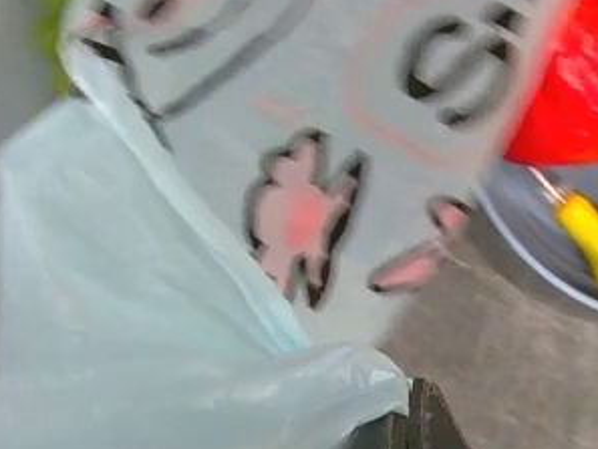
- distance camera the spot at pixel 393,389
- 0.14 meters
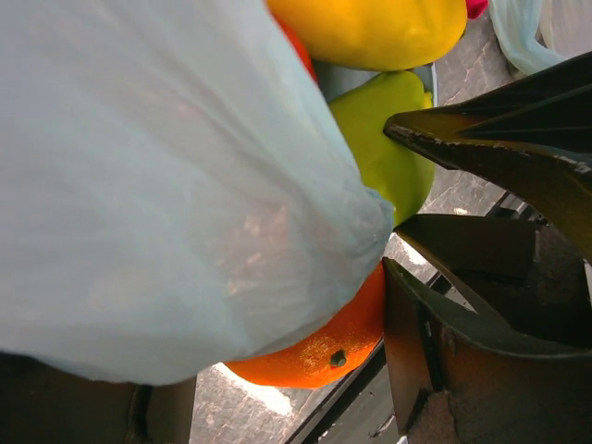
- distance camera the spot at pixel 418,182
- 0.16 meters
